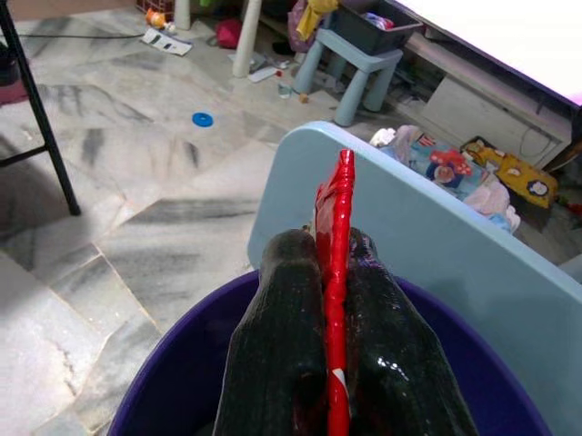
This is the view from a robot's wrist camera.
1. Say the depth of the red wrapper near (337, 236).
roughly 7.3 cm
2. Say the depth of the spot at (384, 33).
roughly 130.9 cm
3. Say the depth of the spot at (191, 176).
roughly 109.9 cm
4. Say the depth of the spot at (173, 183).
roughly 106.1 cm
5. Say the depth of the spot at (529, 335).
roughly 30.3 cm
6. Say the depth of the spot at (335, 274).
roughly 7.0 cm
